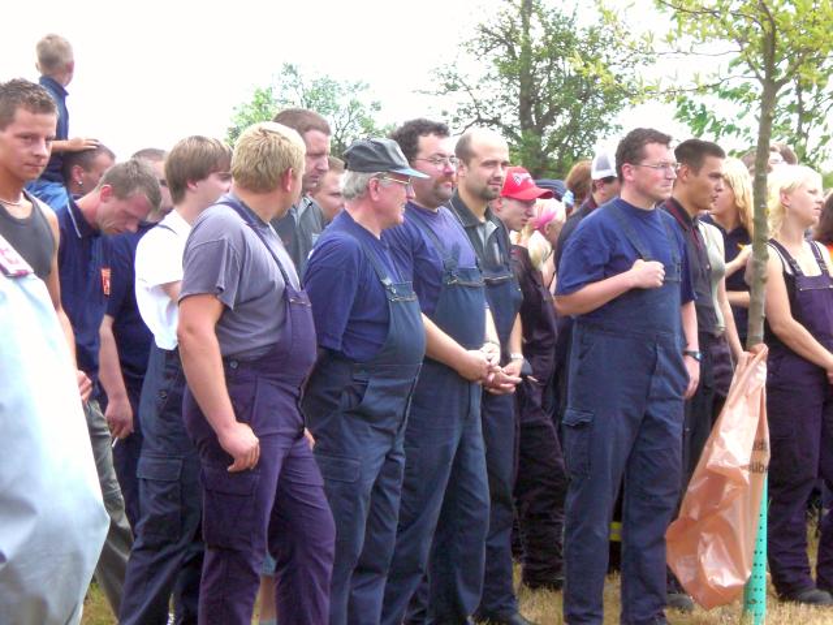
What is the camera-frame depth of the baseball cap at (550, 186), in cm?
1240.0
